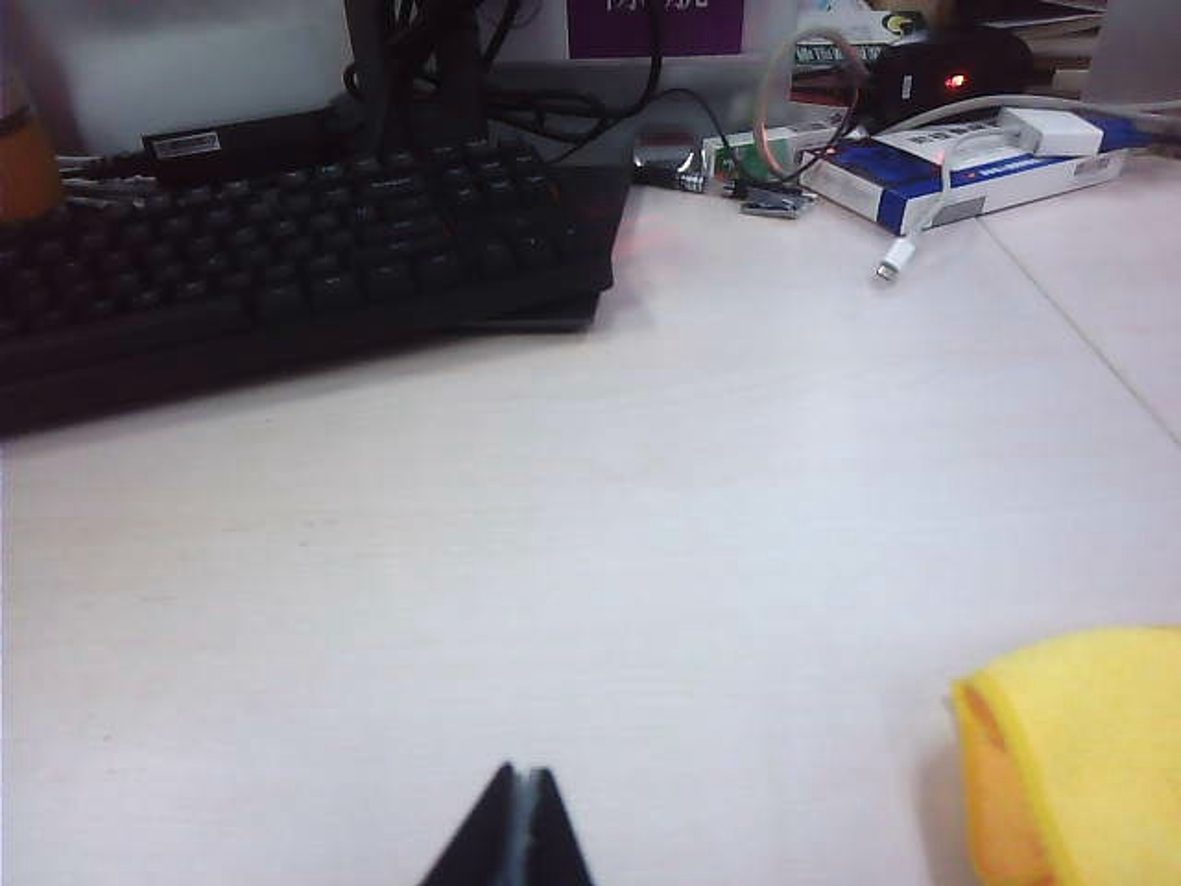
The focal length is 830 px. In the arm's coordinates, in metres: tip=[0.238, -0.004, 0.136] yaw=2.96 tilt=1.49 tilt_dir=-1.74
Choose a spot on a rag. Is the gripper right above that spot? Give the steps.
Rag: at (1089, 748)
Spot straight below the gripper: below the image
Offset right in the image: about 0.115 m
Offset up in the image: about 0.069 m
Image right, in the arm's axes = (cos(yaw), sin(yaw)) = (cos(2.96), sin(2.96)) = (-0.984, 0.181)
Image up, in the arm's axes = (-sin(yaw), cos(yaw)) = (-0.181, -0.984)
Move = offset right * image right + offset up * image up = 0.115 * (-0.984, 0.181) + 0.069 * (-0.181, -0.984) = (-0.126, -0.047) m
Target = tip + move = (0.238, -0.004) + (-0.126, -0.047) = (0.112, -0.051) m
Distance to move = sqrt((-0.126)^2 + (-0.047)^2) = 0.134 m
Lined up (within 0.02 m)? 0.134 >= 0.02, so no
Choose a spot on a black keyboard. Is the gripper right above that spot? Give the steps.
Black keyboard: at (279, 242)
Spot straight below the gripper: below the image
Offset right in the image: about -0.157 m
Offset up in the image: about 0.330 m
Image right, in the arm's axes = (cos(yaw), sin(yaw)) = (cos(2.96), sin(2.96)) = (-0.984, 0.181)
Image up, in the arm's axes = (-sin(yaw), cos(yaw)) = (-0.181, -0.984)
Move = offset right * image right + offset up * image up = -0.157 * (-0.984, 0.181) + 0.330 * (-0.181, -0.984) = (0.095, -0.353) m
Target = tip + move = (0.238, -0.004) + (0.095, -0.353) = (0.333, -0.357) m
Distance to move = sqrt(0.095^2 + (-0.353)^2) = 0.366 m
Lined up (within 0.02 m)? 0.366 >= 0.02, so no
